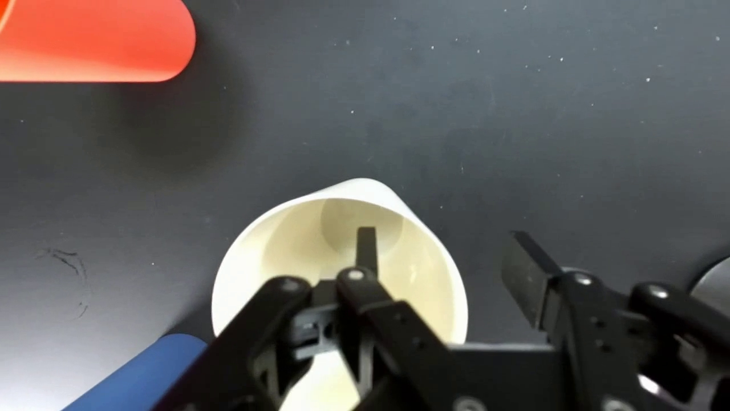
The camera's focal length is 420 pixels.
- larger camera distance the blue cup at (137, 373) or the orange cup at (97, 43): blue cup
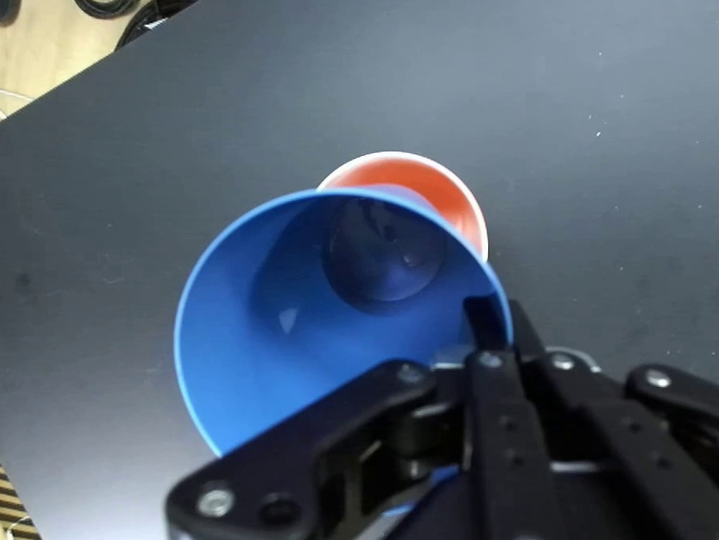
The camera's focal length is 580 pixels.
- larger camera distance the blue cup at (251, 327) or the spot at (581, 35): spot at (581, 35)
